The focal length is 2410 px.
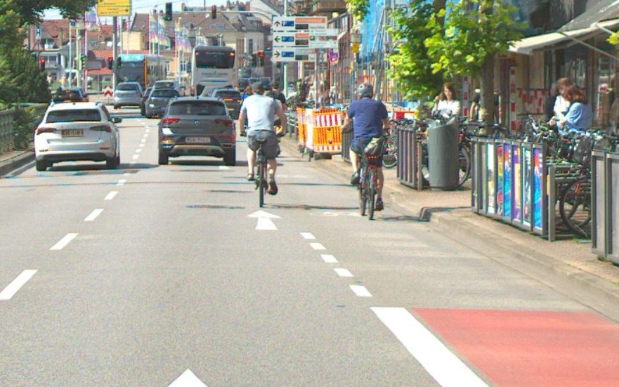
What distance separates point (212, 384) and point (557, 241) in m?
12.6

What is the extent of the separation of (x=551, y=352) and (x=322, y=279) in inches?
230

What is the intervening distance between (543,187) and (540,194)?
16.1 inches

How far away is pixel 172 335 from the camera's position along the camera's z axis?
16032 mm

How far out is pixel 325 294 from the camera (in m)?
19.6

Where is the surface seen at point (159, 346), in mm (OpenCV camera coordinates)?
(-953, 968, 15324)

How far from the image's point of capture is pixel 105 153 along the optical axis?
51.2 m

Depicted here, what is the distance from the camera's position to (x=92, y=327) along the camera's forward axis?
16.6 m

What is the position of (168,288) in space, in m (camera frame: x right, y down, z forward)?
(-1.17, 0.78, 19.89)

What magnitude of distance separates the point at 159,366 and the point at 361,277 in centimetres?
751

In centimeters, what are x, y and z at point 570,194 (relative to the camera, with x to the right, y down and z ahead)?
(264, 0, 2454)

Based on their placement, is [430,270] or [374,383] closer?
[374,383]

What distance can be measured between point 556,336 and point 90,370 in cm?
400

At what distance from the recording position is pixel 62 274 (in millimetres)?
21582

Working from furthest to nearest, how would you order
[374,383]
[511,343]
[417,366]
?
[511,343], [417,366], [374,383]

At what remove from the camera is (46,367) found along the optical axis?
14.2 meters

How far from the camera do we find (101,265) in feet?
75.0

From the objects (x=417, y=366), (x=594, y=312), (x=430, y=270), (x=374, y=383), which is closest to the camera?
(x=374, y=383)

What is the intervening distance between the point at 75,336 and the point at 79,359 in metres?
1.46

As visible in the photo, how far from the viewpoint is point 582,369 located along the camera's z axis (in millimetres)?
14569

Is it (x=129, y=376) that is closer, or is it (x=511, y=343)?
(x=129, y=376)

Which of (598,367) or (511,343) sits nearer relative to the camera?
(598,367)

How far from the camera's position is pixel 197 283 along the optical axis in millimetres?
20583
